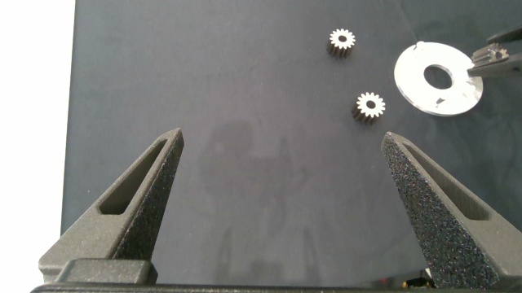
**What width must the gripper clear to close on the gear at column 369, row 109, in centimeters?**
4.6 cm, roughly.

